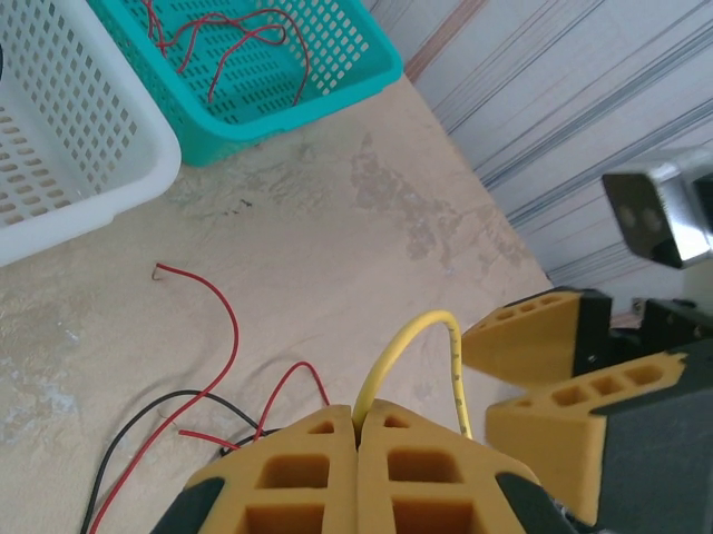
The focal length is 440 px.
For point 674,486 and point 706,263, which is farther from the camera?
point 706,263

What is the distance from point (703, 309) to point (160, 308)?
33.0 centimetres

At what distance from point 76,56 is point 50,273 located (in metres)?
0.148

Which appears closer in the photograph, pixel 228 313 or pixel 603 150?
pixel 228 313

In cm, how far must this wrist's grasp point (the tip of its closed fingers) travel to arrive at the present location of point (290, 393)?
28.5

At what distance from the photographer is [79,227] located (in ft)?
0.747

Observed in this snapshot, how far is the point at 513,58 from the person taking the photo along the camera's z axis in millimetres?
611

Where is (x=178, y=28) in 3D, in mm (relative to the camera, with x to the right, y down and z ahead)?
(-179, -243, 443)

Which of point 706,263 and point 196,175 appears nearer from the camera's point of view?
point 706,263

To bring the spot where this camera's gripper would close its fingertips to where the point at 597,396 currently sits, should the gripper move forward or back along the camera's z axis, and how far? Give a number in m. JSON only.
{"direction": "forward", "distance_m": 0.041}

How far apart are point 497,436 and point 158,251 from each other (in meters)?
0.296

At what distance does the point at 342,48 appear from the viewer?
1.558ft

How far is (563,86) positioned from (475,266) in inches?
10.97

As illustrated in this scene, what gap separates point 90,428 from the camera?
281mm

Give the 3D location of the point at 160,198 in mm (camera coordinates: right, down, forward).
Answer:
(-162, -56, 367)

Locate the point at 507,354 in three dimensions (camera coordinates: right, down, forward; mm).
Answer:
(78, 45, 217)

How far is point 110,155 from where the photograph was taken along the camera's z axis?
0.980ft

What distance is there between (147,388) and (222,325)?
0.239 feet

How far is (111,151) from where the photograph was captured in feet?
0.974

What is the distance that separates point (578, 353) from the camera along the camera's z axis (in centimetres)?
21.3

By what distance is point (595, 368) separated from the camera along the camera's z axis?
8.43 inches

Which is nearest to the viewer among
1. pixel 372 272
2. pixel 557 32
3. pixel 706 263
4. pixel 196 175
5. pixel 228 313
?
pixel 706 263

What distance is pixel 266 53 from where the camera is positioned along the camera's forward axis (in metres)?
0.499

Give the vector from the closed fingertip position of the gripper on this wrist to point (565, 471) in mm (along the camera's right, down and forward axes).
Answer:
(64, 29, 37)

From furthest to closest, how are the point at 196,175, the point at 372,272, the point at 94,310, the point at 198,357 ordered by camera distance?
1. the point at 372,272
2. the point at 196,175
3. the point at 198,357
4. the point at 94,310

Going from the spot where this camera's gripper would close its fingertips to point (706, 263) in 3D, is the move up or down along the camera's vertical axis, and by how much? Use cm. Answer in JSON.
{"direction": "up", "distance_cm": 3.5}

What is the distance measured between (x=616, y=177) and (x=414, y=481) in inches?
6.39
